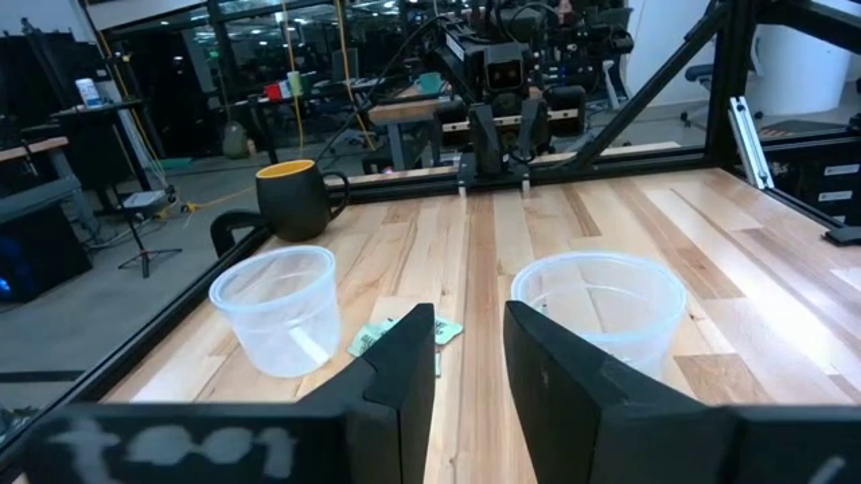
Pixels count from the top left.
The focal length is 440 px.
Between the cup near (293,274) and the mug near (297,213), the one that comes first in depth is the cup.
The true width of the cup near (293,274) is 8.8 centimetres.
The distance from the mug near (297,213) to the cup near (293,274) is 23.4 centimetres.
